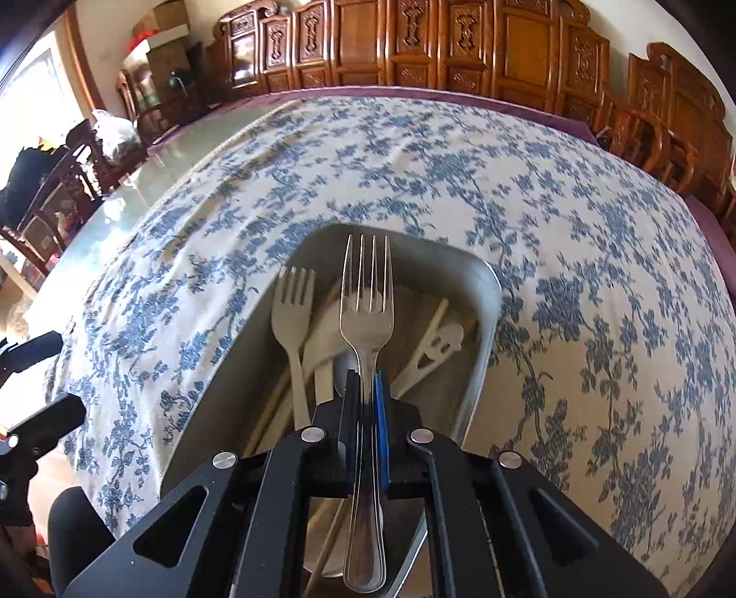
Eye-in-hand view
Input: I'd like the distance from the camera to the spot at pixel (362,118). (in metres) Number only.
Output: 0.414
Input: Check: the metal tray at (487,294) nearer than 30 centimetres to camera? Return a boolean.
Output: True
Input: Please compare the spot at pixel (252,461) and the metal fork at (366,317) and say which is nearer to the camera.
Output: spot at pixel (252,461)
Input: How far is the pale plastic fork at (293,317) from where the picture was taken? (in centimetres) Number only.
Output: 16.1
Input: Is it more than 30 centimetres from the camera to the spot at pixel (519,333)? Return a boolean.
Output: False
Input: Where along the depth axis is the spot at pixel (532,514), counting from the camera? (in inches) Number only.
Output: 1.7
